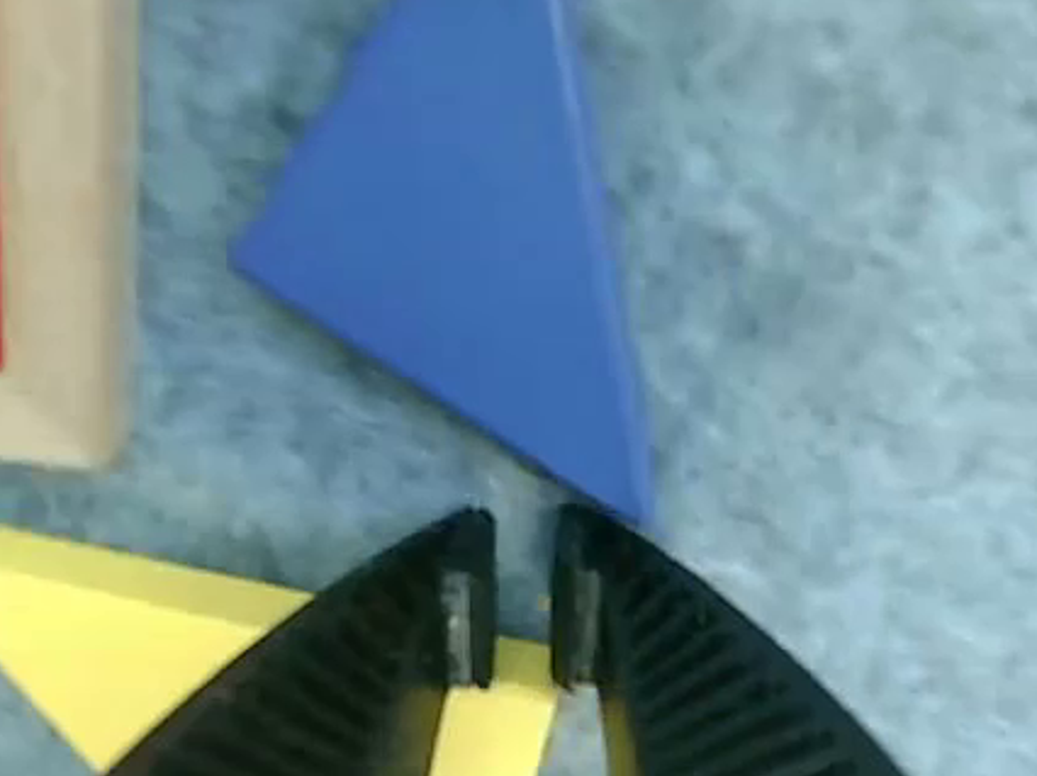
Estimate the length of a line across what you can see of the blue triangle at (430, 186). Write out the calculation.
Real size ≈ 2.9 cm
Edges: (264, 215), (595, 159)
Apparent size = √((595 − 264)² + (215 − 159)²) = 336 px
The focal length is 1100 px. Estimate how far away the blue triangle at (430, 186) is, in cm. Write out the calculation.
Distance from the camera = focal length × real size / apparent size = 1100 × 2.9 / 336 = 9.5 cm
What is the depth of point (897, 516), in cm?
11.1
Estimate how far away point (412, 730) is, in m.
0.097
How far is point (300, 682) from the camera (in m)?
0.093
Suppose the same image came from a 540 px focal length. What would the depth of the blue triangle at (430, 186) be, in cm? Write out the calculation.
Distance from the camera = focal length × real size / apparent size = 540 × 2.9 / 336 = 4.7 cm
